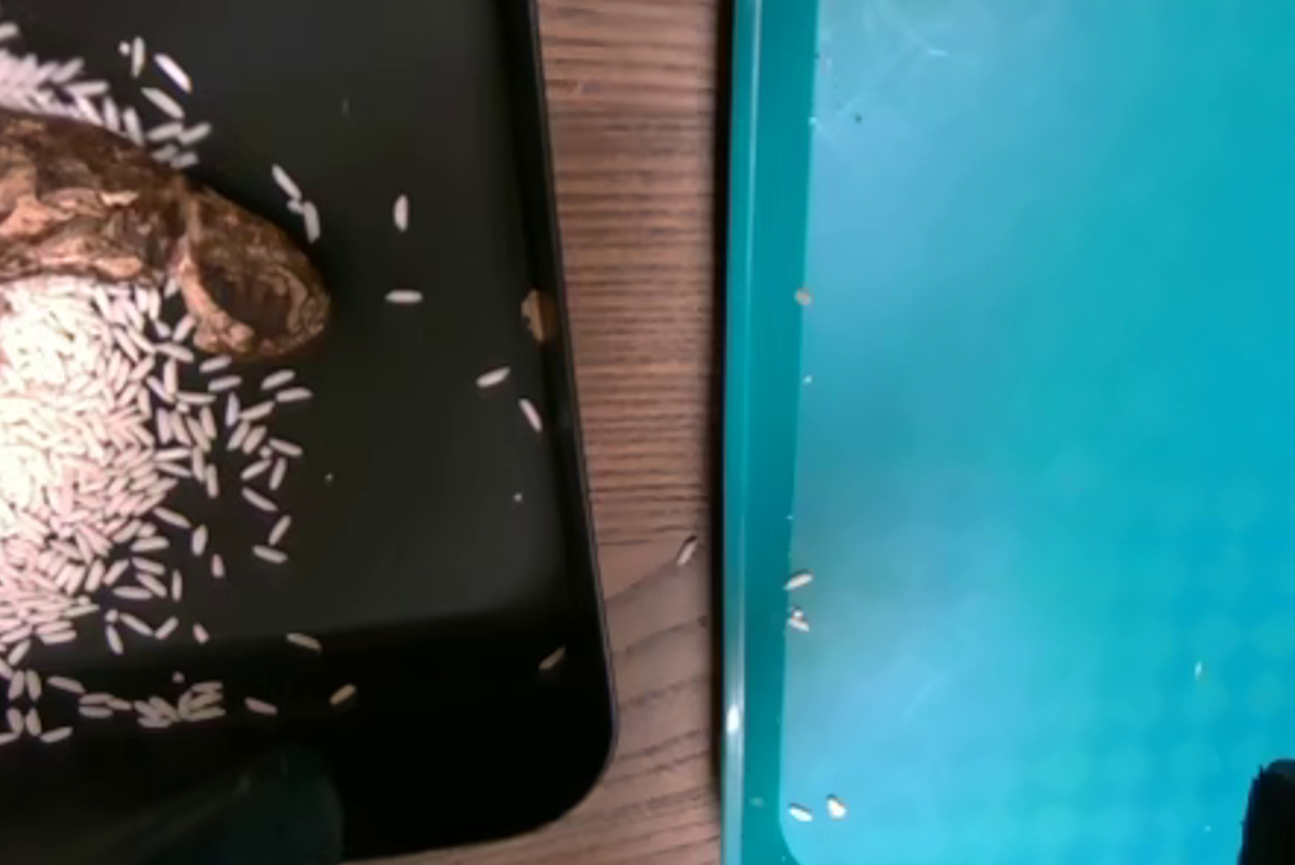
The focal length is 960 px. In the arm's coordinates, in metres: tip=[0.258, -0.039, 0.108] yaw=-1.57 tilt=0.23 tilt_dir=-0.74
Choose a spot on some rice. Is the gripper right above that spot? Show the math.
Rice: at (30, 488)
Going straight down, the gripper lands at: (707, 464)
Error right in the picture: about -0.129 m
Error up in the picture: about 0.002 m
Picture right, in the arm's axes = (cos(yaw), sin(yaw)) = (cos(-1.57), sin(-1.57)) = (0.001, -1.000)
Picture up, in the arm's axes = (-sin(yaw), cos(yaw)) = (1.000, 0.001)
Move = error right * picture right + error up * picture up = -0.129 * (0.001, -1.000) + 0.002 * (1.000, 0.001) = (0.002, 0.129) m
Goal = tip + move = (0.258, -0.039) + (0.002, 0.129) = (0.260, 0.090) m
Length of the move = sqrt(0.002^2 + 0.129^2) = 0.129 m
Lined up (within 0.02 m)? 0.129 >= 0.02, so no
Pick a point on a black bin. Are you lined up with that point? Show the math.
Black bin: at (440, 370)
Going straight down, the gripper lands at: (707, 464)
Error right in the picture: about -0.052 m
Error up in the picture: about 0.022 m
Picture right, in the arm's axes = (cos(yaw), sin(yaw)) = (cos(-1.57), sin(-1.57)) = (0.001, -1.000)
Picture up, in the arm's axes = (-sin(yaw), cos(yaw)) = (1.000, 0.001)
Move = error right * picture right + error up * picture up = -0.052 * (0.001, -1.000) + 0.022 * (1.000, 0.001) = (0.022, 0.052) m
Goal = tip + move = (0.258, -0.039) + (0.022, 0.052) = (0.280, 0.013) m
Length of the move = sqrt(0.022^2 + 0.052^2) = 0.056 m
Lined up (within 0.02 m)? 0.056 >= 0.02, so no
